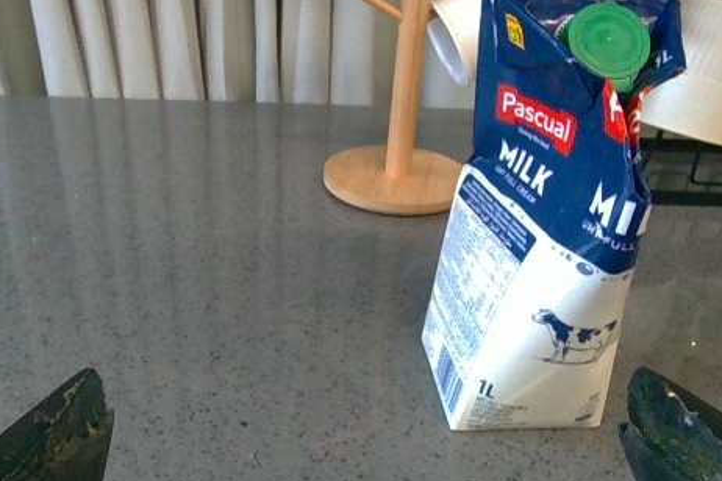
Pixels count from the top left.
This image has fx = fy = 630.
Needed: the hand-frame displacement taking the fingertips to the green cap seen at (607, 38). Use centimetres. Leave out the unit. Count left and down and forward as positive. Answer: [-10.2, -2.3, 15.3]
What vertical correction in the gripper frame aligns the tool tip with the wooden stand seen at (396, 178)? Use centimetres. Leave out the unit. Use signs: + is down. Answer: 14.6
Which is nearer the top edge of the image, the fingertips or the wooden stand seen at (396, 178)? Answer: the wooden stand seen at (396, 178)
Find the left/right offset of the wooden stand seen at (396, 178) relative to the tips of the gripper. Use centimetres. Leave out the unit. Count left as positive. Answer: -7.3
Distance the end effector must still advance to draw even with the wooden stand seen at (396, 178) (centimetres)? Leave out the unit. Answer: 41.2
